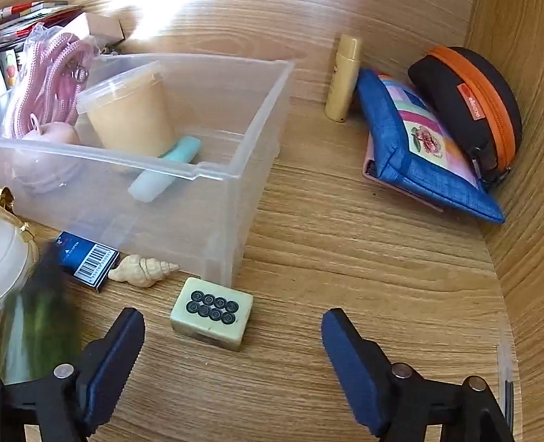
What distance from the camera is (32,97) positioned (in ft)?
0.525

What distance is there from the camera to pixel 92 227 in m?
0.136

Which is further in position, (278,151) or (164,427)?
(278,151)

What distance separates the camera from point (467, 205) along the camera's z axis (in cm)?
17.6

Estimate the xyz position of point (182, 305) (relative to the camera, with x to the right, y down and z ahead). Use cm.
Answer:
(-4.0, 3.8, 12.0)

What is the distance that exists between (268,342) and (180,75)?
0.220 meters

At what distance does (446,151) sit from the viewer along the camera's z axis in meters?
0.185

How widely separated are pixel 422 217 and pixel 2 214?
11.88 inches

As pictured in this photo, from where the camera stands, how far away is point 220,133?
25.0 centimetres

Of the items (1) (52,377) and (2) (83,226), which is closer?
(1) (52,377)

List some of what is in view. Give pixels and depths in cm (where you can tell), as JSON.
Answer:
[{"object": "mahjong tile", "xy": [211, 312], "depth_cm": 12.0}, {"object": "worktop", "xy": [353, 257], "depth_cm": 17.6}, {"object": "clear bin", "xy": [260, 127]}]

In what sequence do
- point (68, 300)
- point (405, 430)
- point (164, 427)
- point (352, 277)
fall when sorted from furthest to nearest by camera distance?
point (352, 277)
point (68, 300)
point (164, 427)
point (405, 430)

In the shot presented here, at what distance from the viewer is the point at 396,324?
0.146 metres

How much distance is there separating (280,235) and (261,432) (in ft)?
0.377

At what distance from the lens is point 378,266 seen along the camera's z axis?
0.174 meters

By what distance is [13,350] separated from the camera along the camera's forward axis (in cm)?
7.6

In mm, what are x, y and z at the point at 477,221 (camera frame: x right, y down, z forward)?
(206, -3, 230)

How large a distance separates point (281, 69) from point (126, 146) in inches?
5.13
